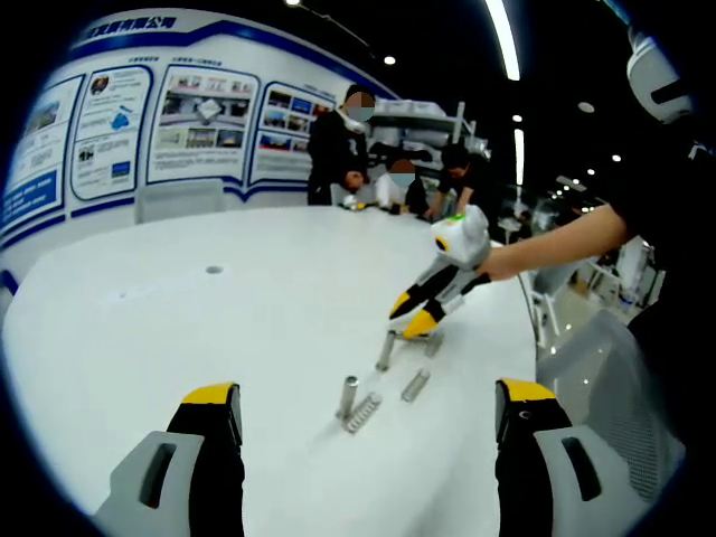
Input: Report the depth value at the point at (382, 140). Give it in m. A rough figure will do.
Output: 3.08 meters.
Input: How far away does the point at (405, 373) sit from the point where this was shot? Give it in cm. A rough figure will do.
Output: 28 centimeters.
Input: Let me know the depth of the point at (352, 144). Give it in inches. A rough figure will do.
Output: 62 inches.
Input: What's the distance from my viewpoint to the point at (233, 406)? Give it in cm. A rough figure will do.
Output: 8 centimeters.
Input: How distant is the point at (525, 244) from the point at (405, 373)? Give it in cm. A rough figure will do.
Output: 25 centimeters.
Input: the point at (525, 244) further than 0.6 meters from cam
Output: No.
